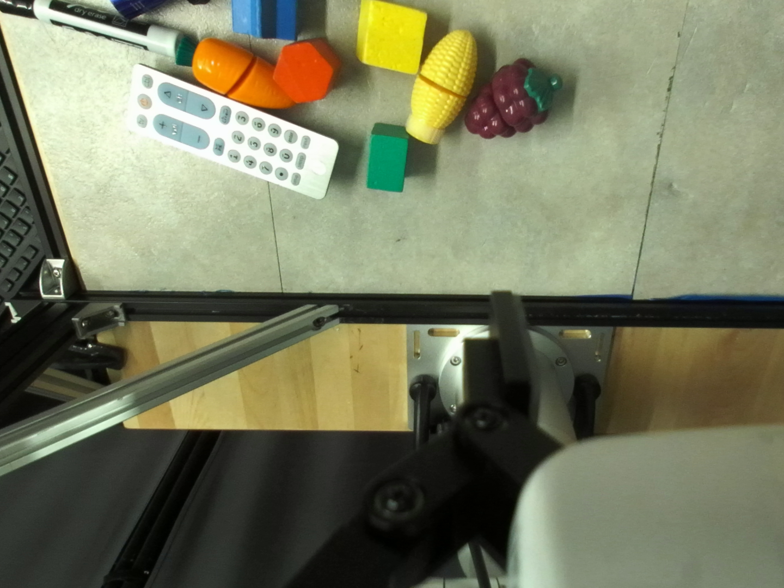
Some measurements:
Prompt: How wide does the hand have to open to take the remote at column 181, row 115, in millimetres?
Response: I'd put it at 46 millimetres.

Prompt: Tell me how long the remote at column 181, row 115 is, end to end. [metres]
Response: My estimate is 0.149 metres.

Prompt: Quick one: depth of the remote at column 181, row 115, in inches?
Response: It's about 16.4 inches away.

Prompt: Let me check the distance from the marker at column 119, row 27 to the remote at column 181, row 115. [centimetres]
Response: That's roughly 6.5 centimetres.

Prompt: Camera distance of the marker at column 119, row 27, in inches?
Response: Roughly 15.5 inches from the viewpoint.

